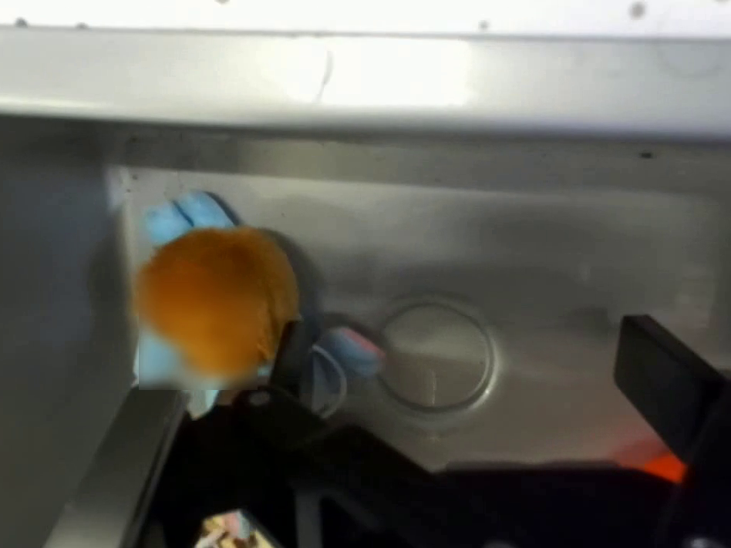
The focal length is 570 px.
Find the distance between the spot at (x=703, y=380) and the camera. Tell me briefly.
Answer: Maybe 4.9 inches.
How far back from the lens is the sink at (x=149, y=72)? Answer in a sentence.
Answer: It's roughly 4.0 inches from the lens.
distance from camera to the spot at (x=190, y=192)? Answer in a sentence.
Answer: The depth is 7.3 inches.
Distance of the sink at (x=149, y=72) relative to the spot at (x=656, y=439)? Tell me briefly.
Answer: Best guess: 7.0 inches.
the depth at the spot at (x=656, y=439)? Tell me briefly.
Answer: Roughly 7.1 inches.
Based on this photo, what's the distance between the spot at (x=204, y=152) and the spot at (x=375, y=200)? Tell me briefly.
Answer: roughly 2.3 inches
